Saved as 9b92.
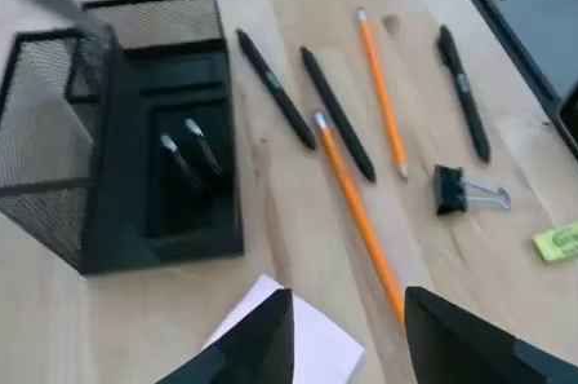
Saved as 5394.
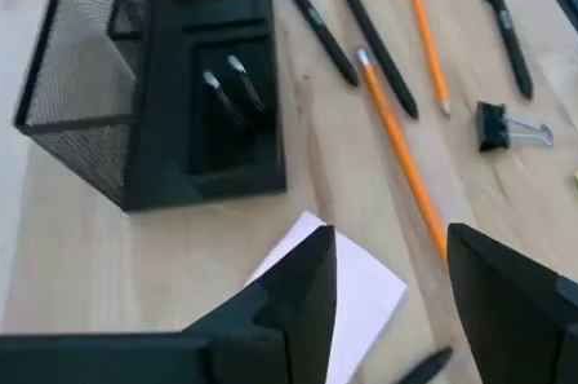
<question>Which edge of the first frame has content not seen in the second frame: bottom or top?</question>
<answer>Top</answer>
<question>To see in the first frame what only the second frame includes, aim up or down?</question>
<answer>Down</answer>
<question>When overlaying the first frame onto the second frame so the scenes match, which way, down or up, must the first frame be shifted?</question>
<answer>Up</answer>
